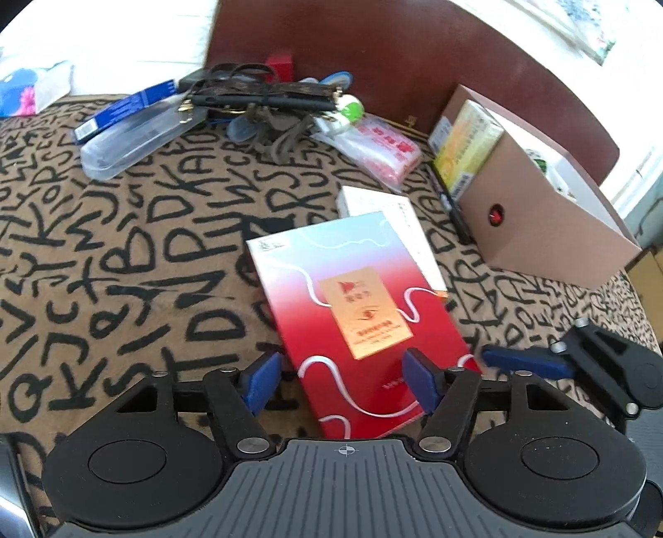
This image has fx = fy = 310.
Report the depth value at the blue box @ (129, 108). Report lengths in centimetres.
18.6

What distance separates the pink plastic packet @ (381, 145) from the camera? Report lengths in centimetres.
32.7

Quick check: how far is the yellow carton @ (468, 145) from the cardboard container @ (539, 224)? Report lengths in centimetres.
12.8

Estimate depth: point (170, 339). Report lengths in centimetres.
15.1

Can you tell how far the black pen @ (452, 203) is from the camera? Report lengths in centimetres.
33.6

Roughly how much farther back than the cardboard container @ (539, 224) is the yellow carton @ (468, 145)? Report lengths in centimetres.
5.9

